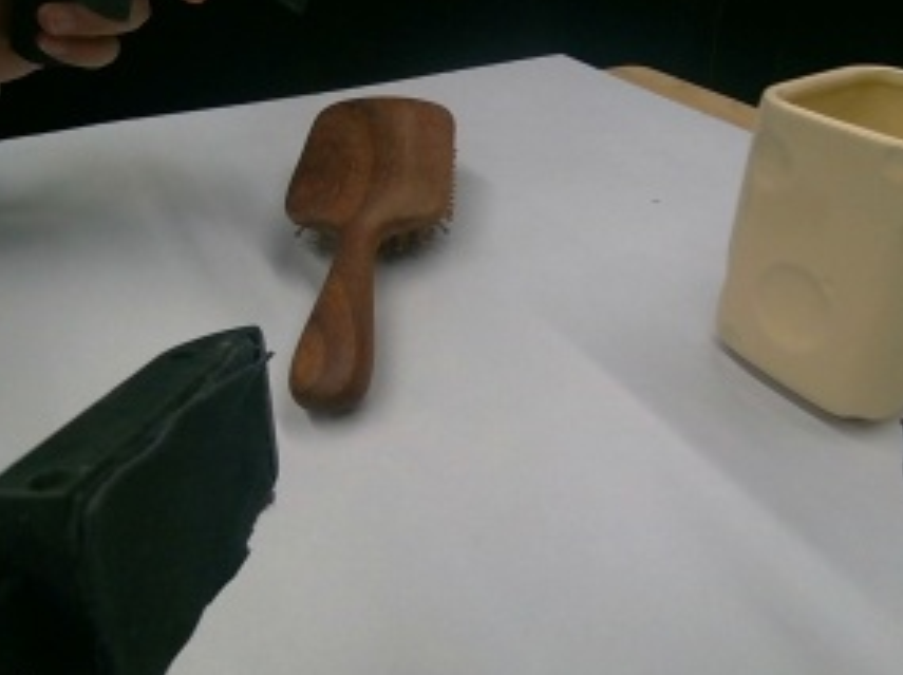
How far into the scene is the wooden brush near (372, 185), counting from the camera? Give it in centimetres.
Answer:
It's 33.5 cm away.
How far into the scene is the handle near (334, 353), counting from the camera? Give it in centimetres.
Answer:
It's 25.5 cm away.
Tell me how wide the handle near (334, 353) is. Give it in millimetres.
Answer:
Around 25 mm across.
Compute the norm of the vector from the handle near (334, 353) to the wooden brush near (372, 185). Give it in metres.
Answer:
They're about 0.111 m apart.
